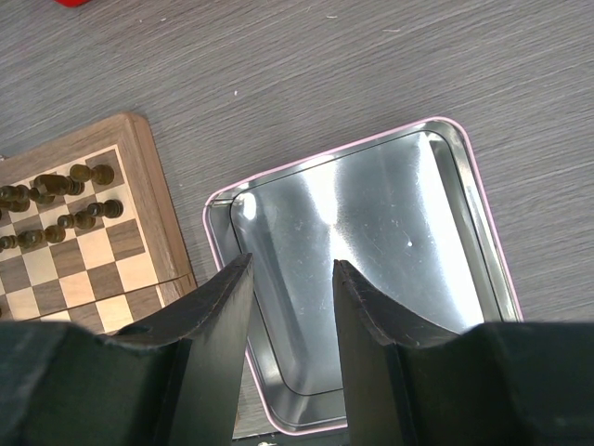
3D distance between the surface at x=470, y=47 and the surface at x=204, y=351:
285 mm
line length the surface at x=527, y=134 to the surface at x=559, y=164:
31 mm
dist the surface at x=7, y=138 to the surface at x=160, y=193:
179 mm
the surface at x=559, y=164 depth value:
258 mm
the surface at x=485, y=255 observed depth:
266 mm
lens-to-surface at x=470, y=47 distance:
264 mm
